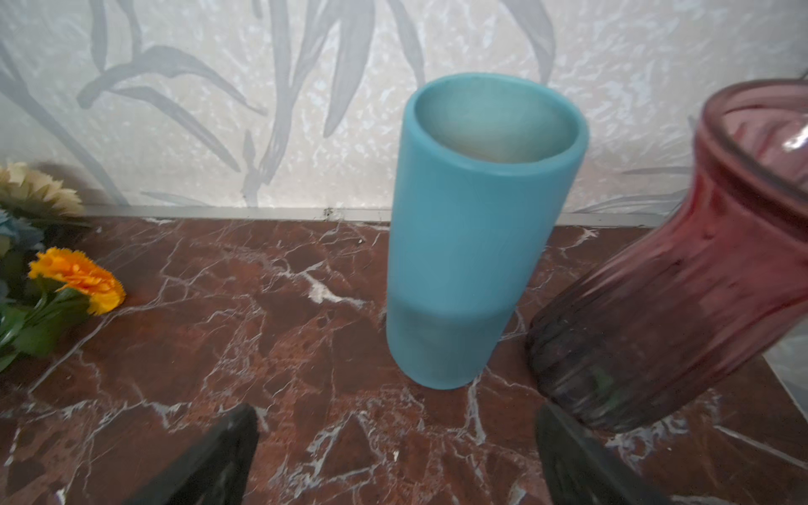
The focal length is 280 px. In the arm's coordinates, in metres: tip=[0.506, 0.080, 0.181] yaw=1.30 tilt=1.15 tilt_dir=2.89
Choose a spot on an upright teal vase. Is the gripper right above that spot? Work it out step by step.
Upright teal vase: at (477, 227)
Going straight down, the gripper lands at: (400, 466)
Error right in the image ≈ 0.036 m
Error up in the image ≈ 0.060 m
Image right, in the arm's axes = (cos(yaw), sin(yaw)) = (cos(1.30), sin(1.30)) = (0.267, 0.964)
Image up, in the arm's axes = (-sin(yaw), cos(yaw)) = (-0.964, 0.267)
Move = error right × image right + error up × image up = 0.036 × (0.267, 0.964) + 0.060 × (-0.964, 0.267) = (-0.048, 0.051) m
Goal = tip + move = (0.506, 0.080) + (-0.048, 0.051) = (0.458, 0.131) m
Length of the move = √((-0.048)² + 0.051²) = 0.070 m
Lined up (within 0.02 m)? 0.070 ≥ 0.02, so no
